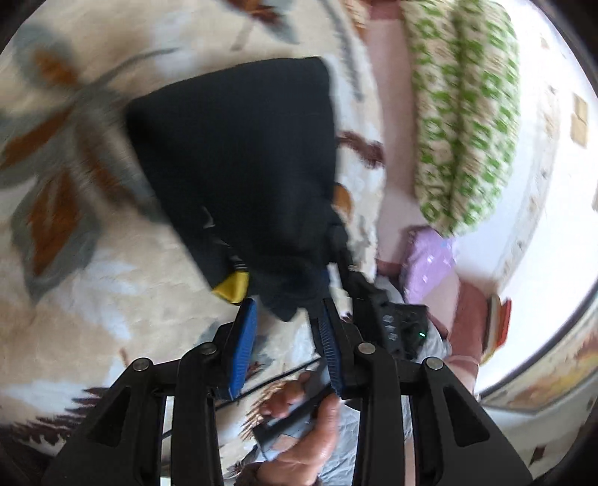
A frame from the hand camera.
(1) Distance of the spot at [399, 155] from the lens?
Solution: 17 inches
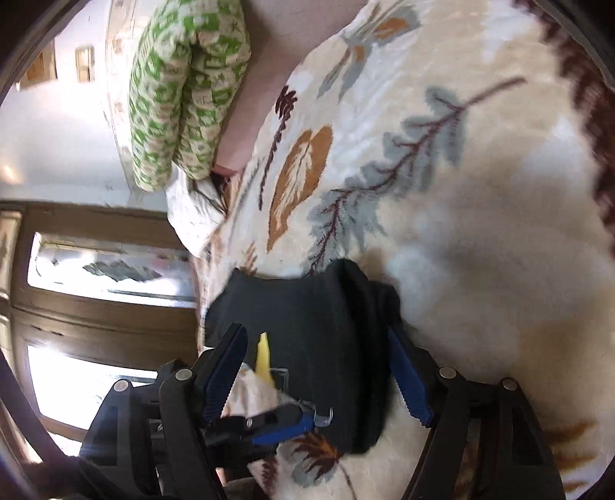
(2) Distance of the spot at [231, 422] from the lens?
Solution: 6 inches
